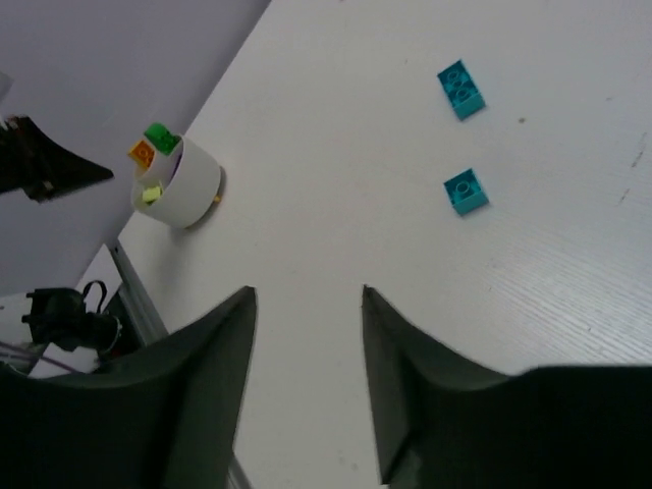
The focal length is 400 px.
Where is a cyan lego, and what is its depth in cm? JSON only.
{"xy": [465, 97], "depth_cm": 43.2}
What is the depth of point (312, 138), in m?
0.606
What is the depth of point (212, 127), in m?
0.829
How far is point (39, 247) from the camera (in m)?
0.866
